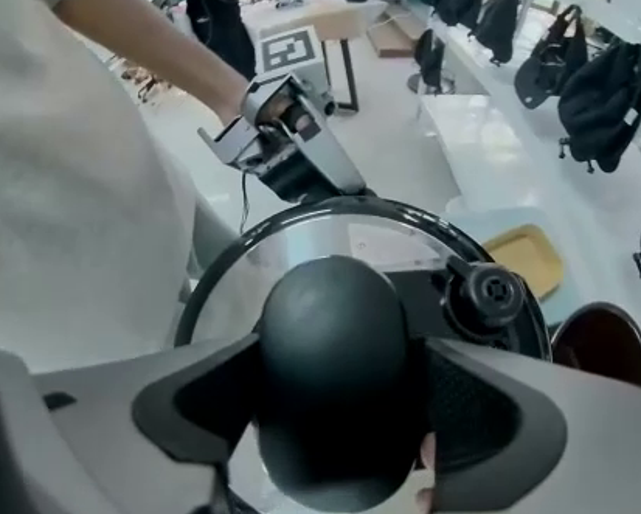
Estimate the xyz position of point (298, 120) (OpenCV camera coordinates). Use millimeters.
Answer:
(-21, -121, 188)

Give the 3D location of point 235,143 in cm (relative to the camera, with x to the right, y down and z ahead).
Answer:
(-8.5, -10.8, 20.7)

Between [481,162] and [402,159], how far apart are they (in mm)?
476

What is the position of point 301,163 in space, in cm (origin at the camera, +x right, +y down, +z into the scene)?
(-2.1, -9.9, 23.7)

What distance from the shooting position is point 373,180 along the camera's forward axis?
126.6 cm

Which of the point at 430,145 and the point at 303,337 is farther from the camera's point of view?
the point at 430,145

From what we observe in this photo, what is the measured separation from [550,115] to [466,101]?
984mm

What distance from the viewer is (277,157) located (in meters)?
0.236

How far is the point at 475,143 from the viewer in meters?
0.984

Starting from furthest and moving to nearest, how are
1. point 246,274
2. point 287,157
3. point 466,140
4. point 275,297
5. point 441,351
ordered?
point 466,140, point 287,157, point 246,274, point 275,297, point 441,351

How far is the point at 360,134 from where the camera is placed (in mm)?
1412

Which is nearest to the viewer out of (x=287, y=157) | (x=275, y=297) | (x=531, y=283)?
(x=275, y=297)

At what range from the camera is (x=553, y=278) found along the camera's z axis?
27.9 cm

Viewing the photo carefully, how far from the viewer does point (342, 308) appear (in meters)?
0.101

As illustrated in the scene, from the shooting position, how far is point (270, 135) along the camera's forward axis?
21.1cm

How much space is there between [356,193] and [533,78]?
662 mm

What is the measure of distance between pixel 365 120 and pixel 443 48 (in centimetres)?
74.4

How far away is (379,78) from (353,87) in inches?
23.35

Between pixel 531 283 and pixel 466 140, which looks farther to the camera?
pixel 466 140

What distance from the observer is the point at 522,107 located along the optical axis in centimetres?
43.8

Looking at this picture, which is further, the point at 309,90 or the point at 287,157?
the point at 287,157

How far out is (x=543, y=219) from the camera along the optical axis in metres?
0.343

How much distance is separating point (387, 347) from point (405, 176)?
132.9cm
